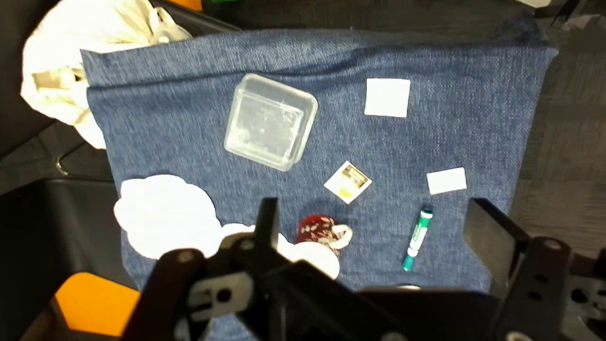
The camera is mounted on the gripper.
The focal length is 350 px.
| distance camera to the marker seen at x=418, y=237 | 62.4 centimetres |
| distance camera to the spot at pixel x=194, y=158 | 66.1 centimetres |
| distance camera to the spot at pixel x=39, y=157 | 147.0 centimetres |
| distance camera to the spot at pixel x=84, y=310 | 193.7 centimetres |
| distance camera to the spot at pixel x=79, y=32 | 74.6 centimetres |
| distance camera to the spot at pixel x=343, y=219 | 65.4 centimetres |
